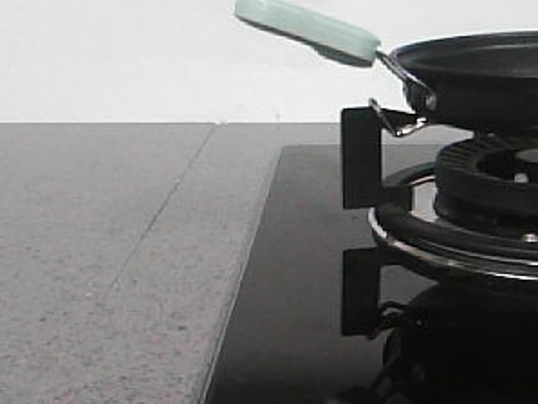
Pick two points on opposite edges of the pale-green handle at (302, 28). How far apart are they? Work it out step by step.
Real span ≈ 6.6 cm
Endpoints: (235, 4), (382, 57)
Span in pixels = √((382 − 235)² + (57 − 4)²) = 156 px
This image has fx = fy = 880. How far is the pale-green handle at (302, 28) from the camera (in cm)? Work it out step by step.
Depth = focal length × real span ÷ span in pixels = 880 × 6.6 ÷ 156 = 37.2 cm
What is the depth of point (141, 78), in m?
0.703
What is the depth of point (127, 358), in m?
0.336
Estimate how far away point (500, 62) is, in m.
0.491
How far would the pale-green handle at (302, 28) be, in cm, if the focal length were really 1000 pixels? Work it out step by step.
Depth = focal length × real span ÷ span in pixels = 1000 × 6.6 ÷ 156 = 42.3 cm
